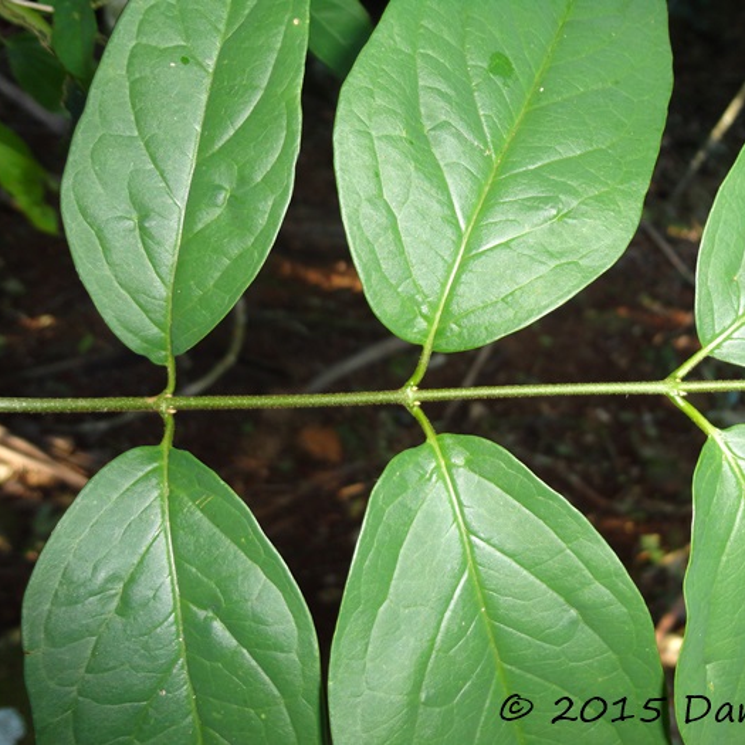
- What's the range from the camera to the green leaflet located at (x=486, y=612) (mm)?
- 109mm.
- Does the green leaflet located at (x=486, y=612) fit in 60mm of space side to side?
- Yes.
